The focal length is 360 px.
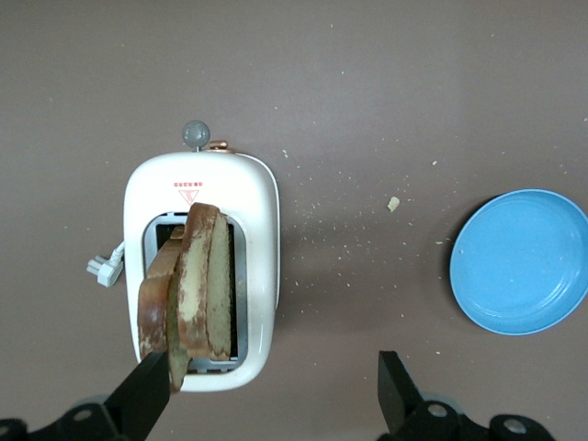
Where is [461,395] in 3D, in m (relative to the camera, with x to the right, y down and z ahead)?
(0.242, 0.252, 0.519)

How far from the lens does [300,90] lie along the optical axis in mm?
446

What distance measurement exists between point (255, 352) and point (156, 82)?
0.34 meters

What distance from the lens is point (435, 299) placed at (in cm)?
49.5

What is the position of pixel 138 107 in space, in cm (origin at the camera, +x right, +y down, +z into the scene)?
(-19.9, -14.7, 44.3)

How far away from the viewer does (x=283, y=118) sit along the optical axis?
451 millimetres

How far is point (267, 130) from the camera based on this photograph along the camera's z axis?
45.2 cm

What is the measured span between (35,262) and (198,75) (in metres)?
0.33

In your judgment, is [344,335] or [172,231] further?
[344,335]

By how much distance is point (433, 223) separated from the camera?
477 millimetres

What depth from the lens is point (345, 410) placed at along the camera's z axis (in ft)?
1.70

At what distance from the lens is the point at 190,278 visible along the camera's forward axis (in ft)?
0.72

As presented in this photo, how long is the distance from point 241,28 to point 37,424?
0.61 meters

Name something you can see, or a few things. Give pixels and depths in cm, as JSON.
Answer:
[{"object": "white toaster", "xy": [260, 220], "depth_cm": 31.1}]

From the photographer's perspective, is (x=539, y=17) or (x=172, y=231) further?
(x=539, y=17)

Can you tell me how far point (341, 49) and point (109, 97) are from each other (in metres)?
0.29

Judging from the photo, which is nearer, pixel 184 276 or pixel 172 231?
pixel 184 276

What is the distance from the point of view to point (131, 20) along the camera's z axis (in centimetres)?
42.7
